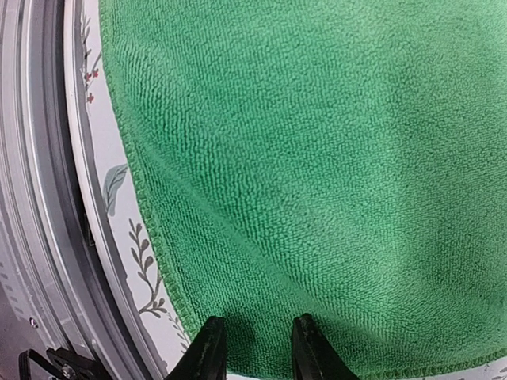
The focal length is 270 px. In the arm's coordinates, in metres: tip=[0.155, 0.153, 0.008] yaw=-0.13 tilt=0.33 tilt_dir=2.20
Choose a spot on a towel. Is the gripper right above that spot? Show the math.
Towel: at (315, 142)
Where the gripper would land: (259, 323)
Error right in the image: about 0.018 m
Error up in the image: about 0.067 m
Image right, in the arm's axes = (cos(yaw), sin(yaw)) = (cos(-0.13), sin(-0.13)) = (0.992, -0.130)
Image up, in the arm's axes = (-sin(yaw), cos(yaw)) = (0.130, 0.992)
Move = error right * image right + error up * image up = 0.018 * (0.992, -0.130) + 0.067 * (0.130, 0.992) = (0.027, 0.064) m
Target = tip + move = (0.155, 0.153) + (0.027, 0.064) = (0.182, 0.217) m
Length of the move = sqrt(0.027^2 + 0.064^2) = 0.069 m
Lined up (within 0.02 m)? 0.069 >= 0.02, so no
